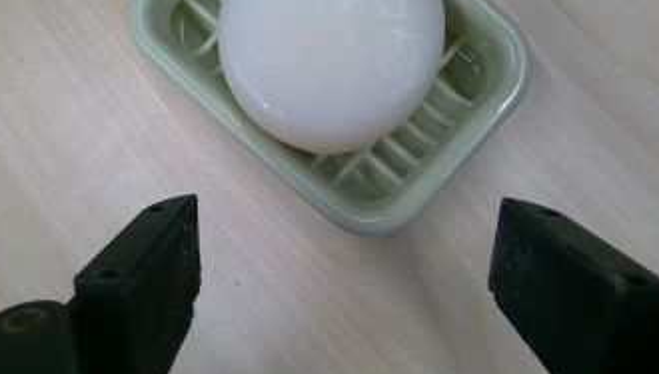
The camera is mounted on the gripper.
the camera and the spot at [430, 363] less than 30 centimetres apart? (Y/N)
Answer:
Y
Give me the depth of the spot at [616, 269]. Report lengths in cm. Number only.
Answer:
7
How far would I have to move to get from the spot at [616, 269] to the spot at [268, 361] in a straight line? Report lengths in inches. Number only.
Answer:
5
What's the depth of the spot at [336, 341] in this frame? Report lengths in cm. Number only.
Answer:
17
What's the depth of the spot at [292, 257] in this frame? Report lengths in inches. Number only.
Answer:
7
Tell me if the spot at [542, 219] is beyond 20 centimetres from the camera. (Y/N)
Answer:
N
